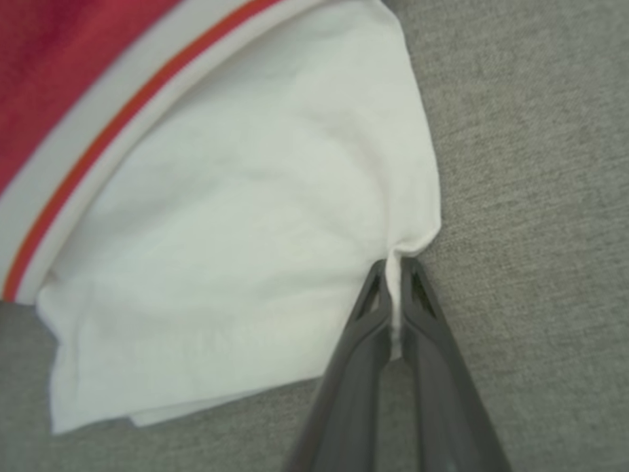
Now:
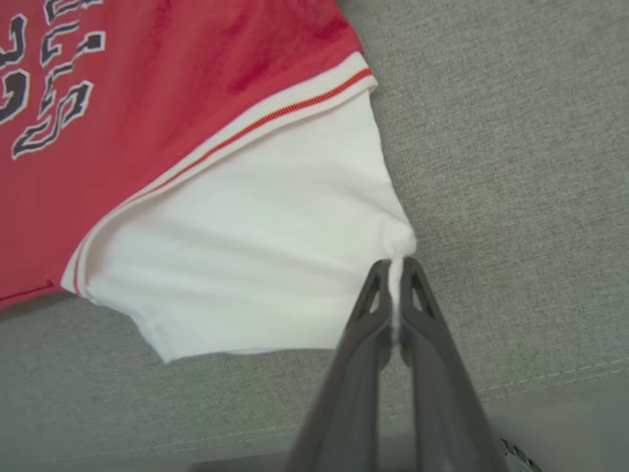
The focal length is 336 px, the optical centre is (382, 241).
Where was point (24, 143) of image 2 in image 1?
out of view
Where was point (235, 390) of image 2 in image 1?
out of view
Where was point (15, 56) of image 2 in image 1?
out of view
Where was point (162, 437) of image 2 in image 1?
out of view
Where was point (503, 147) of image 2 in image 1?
out of view
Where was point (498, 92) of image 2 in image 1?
out of view
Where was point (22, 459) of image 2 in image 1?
out of view
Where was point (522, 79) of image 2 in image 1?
out of view
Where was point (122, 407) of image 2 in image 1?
out of view
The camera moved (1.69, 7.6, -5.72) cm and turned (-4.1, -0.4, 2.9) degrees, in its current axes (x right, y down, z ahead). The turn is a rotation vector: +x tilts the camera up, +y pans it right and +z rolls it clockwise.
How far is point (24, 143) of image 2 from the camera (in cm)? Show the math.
In image 1: out of view, so can't triangulate
Depth by eye ≈ 17.7 cm
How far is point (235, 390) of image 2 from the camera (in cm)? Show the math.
In image 1: out of view, so can't triangulate
Depth by eye ≈ 15.7 cm
